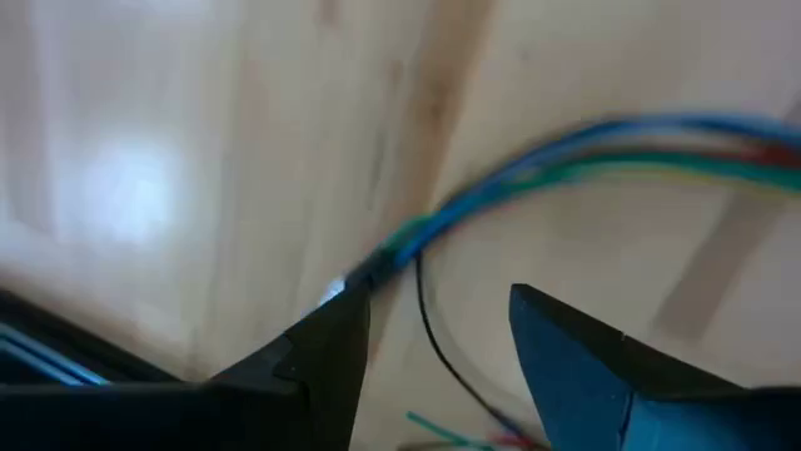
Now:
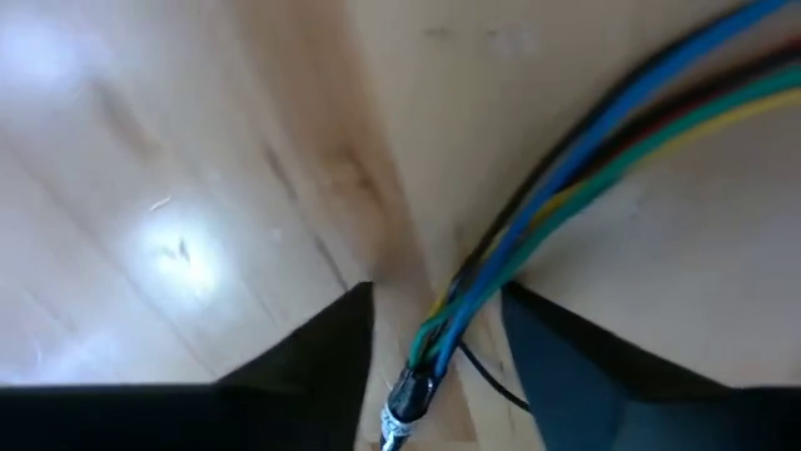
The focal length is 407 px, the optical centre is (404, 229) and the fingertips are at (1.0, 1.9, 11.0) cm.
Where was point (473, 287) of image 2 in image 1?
[455, 209]
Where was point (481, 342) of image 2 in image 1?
[432, 264]
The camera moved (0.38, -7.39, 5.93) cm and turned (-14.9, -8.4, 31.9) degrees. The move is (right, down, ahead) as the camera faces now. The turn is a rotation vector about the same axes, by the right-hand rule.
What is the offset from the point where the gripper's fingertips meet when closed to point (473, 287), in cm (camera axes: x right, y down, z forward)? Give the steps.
In image 1: (455, 209)
Lens distortion: small
With the camera's turn undone = (455, 209) rotated by (14.9, 8.4, -31.9) degrees = (468, 59)
Disparity in y = 59 - 287 = -228 px
Pixels from centre = 59 - 229 = -170 px
Depth = (focal length × move down - pixels from centre × move ahead) / disparity = (407 × (-7.39) - (-170) × 5.93) / (-228) = (-3007.73 - (-1008.1)) / (-228) = -1999.63 / (-228) = 8.8 cm
Right of the camera = (x - centre x) × depth / focal length = (473 - 404) × 8.8 / 407 = 1.5 cm
Down from the camera = (y - centre y) × depth / focal length = (287 - 229) × 8.8 / 407 = 1.3 cm
Offset = (right, down, depth) - fingertips = (1.5, 1.3, 8.8) - (1.0, 1.9, 11.0) = (0.5, -0.6, -2.2) cm
Would closing now pinch that exact spot? maybe
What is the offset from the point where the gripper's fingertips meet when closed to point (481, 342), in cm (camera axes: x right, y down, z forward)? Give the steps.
In image 1: (432, 264)
Lens distortion: small
With the camera's turn undone = (432, 264) rotated by (14.9, 8.4, -31.9) degrees = (477, 124)
Disparity in y = 124 - 342 = -218 px
Pixels from centre = 124 - 229 = -105 px
Depth = (focal length × move down - pixels from centre × move ahead) / disparity = (407 × (-7.39) - (-105) × 5.93) / (-218) = (-3007.73 - (-622.65)) / (-218) = -2385.08 / (-218) = 10.9 cm
Right of the camera = (x - centre x) × depth / focal length = (481 - 404) × 10.9 / 407 = 2.1 cm
Down from the camera = (y - centre y) × depth / focal length = (342 - 229) × 10.9 / 407 = 3.0 cm
Offset = (right, down, depth) - fingertips = (2.1, 3.0, 10.9) - (1.0, 1.9, 11.0) = (1.1, 1.1, -0.1) cm
Would closing now pinch that exact spot? maybe
